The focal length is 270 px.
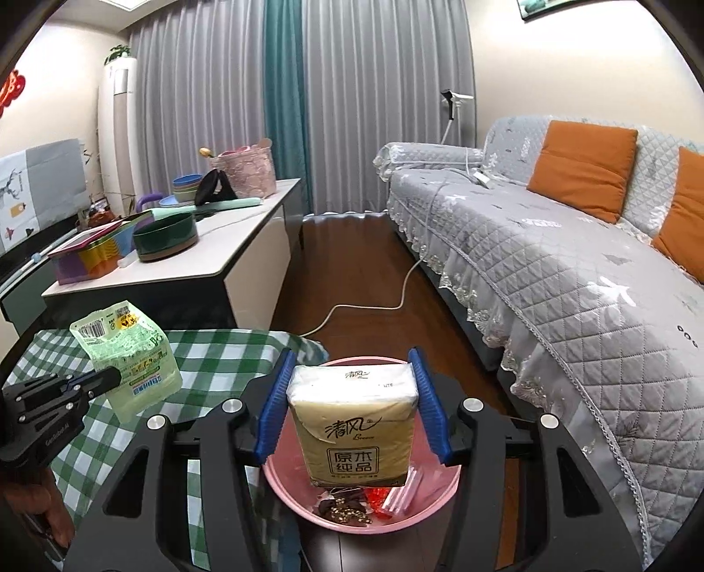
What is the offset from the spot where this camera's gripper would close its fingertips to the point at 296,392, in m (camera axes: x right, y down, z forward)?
(-0.023, 0.004, -0.030)

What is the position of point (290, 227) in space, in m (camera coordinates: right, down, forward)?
(-0.242, -0.245, 1.038)

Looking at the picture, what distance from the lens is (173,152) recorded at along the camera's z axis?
1.762 m

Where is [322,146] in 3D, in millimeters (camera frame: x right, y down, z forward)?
(-236, -1144, 1948)

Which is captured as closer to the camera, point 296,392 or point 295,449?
point 296,392

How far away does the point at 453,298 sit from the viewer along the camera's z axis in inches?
31.81

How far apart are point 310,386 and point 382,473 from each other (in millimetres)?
56

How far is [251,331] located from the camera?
39.0 centimetres

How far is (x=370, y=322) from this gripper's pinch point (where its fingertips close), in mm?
788

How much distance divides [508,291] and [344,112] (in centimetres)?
196.5

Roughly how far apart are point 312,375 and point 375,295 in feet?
3.160

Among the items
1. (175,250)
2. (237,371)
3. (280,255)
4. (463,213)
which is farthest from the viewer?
(280,255)

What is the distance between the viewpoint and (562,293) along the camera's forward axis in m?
0.333

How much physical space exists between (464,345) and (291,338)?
57.4cm

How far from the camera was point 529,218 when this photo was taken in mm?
539

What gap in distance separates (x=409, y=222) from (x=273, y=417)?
1218 millimetres

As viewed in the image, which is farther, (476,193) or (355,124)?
(355,124)

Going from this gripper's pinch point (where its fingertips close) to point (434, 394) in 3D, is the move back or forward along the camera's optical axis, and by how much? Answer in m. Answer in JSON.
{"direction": "back", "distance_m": 0.046}

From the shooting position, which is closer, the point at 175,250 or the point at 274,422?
the point at 274,422

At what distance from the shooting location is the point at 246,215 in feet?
2.134

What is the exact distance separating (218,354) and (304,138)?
6.566 feet

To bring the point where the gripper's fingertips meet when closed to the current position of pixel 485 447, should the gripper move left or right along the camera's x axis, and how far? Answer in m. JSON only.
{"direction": "right", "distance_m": 0.034}

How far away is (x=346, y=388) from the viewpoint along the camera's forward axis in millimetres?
101

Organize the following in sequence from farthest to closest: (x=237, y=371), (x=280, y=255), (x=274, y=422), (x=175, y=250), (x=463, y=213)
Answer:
(x=280, y=255) → (x=463, y=213) → (x=175, y=250) → (x=237, y=371) → (x=274, y=422)

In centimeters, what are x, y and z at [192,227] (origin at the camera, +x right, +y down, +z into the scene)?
(-31.2, -12.1, 45.5)

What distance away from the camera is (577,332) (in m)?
0.297

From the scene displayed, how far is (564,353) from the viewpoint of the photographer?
0.324 m
